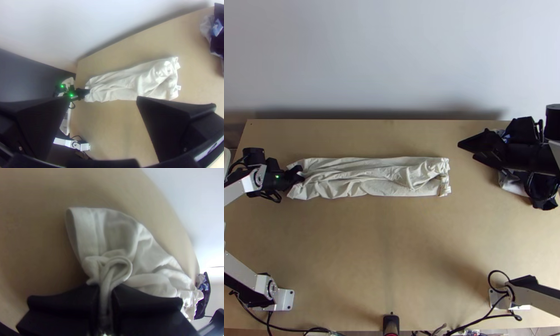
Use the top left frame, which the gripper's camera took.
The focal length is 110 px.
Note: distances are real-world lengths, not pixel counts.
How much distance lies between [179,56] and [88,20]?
56.9 centimetres

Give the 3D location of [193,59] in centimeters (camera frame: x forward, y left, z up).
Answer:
(30.6, -30.7, 7.8)

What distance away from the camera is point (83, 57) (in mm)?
1147

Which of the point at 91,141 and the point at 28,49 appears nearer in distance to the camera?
the point at 91,141

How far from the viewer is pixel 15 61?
1137mm

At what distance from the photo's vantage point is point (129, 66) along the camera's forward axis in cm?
52.6

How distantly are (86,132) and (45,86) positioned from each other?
126.5cm

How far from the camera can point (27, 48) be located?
971mm

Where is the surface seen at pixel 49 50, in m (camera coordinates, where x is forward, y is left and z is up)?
(1.037, 0.718, 0.368)

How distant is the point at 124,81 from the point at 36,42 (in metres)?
1.00

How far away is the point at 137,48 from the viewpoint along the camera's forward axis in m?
0.51

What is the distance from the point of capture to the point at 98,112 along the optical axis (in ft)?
2.04

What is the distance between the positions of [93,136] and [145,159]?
0.36 metres

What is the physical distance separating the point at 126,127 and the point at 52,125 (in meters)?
0.44

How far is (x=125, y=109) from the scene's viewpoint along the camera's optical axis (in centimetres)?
49.2

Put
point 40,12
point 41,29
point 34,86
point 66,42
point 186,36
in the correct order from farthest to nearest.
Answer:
point 34,86 > point 66,42 > point 41,29 > point 40,12 > point 186,36

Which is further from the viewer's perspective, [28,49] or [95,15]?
[28,49]

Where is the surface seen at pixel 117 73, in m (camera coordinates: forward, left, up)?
(0.572, -0.029, 0.056)

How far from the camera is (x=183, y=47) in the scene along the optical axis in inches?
13.31

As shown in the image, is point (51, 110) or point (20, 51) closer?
point (51, 110)

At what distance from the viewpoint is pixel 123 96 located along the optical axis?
0.50 metres

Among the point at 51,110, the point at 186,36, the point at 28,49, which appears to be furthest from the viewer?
the point at 28,49

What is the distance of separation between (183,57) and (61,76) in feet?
5.96
